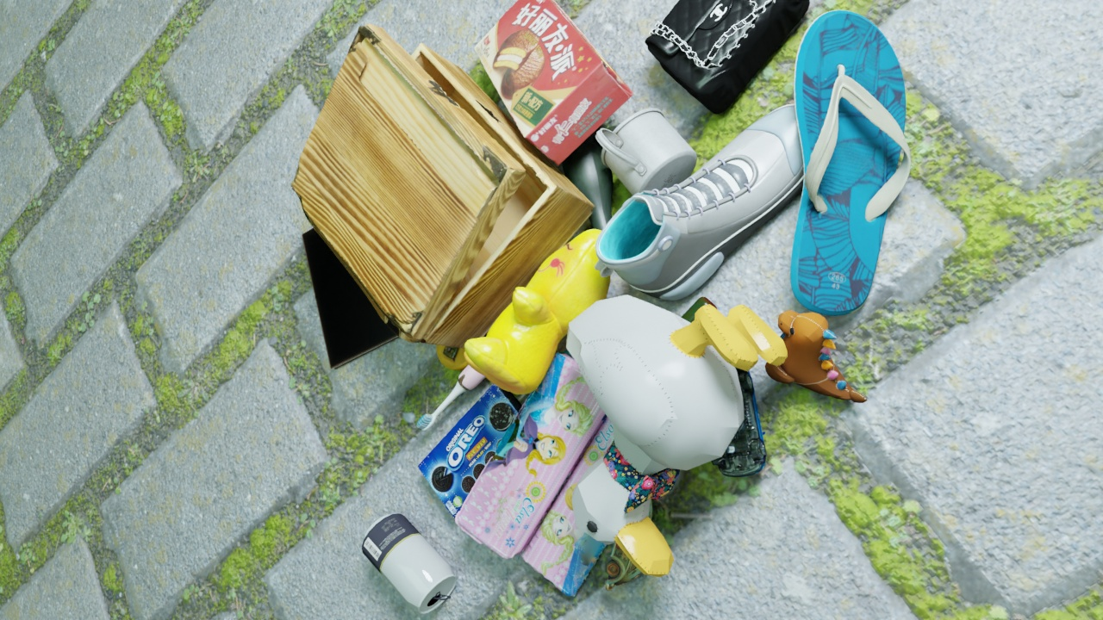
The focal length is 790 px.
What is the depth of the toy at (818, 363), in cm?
74.3
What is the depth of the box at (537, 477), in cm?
86.8
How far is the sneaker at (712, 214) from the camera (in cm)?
78.4
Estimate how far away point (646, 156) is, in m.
0.815
